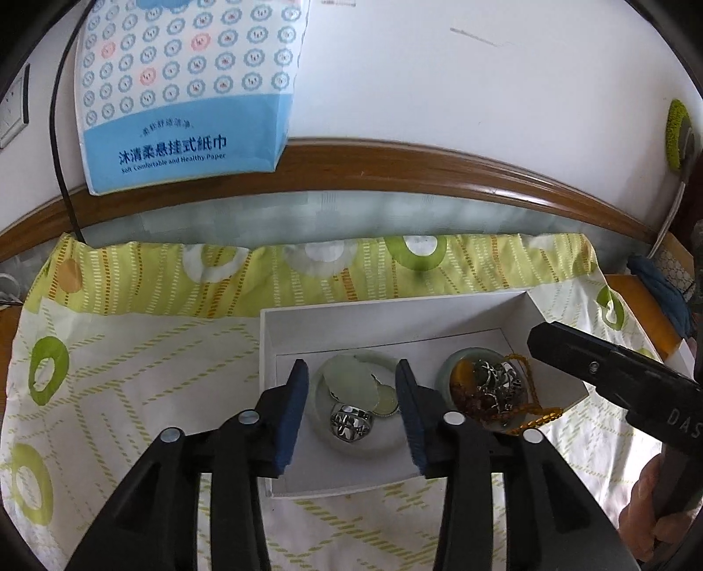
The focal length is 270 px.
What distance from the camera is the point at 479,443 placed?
0.064m

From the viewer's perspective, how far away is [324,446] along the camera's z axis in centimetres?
13.5

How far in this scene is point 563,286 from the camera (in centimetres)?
25.8

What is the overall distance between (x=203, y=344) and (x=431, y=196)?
0.252 metres

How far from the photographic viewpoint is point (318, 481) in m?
0.121

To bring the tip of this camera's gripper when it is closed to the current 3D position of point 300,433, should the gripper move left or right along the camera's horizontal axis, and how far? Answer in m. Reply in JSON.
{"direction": "left", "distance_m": 0.029}

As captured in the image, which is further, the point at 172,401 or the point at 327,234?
the point at 327,234

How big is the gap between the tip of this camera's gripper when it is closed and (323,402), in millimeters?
33

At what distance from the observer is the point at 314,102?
0.178m

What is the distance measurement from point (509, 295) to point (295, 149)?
0.189 meters

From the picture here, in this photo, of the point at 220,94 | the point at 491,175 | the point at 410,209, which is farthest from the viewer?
the point at 410,209

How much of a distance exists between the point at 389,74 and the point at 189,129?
165 millimetres

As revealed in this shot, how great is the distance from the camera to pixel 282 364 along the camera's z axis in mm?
165

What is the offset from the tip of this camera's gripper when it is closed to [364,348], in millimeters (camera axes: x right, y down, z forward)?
(8, -2, 42)

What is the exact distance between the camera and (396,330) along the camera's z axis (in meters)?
0.171

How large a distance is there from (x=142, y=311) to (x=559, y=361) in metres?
0.284

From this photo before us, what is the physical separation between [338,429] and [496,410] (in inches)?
3.83

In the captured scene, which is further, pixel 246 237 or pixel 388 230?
pixel 388 230

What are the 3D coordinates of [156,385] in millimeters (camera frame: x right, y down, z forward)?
(-131, 58, 139)

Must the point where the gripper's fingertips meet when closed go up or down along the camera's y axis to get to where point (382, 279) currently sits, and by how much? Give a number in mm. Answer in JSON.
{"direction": "up", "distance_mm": 51}

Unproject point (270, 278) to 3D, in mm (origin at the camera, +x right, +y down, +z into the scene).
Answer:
(-68, -17, 217)

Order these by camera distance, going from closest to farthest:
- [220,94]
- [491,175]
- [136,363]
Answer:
[220,94]
[136,363]
[491,175]

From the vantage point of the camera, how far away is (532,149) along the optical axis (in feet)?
0.755

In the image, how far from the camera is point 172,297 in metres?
0.191

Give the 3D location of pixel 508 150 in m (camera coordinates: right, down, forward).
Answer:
(0.173, -0.165, 0.230)

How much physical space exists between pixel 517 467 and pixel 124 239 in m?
0.326

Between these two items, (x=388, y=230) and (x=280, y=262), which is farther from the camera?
(x=388, y=230)
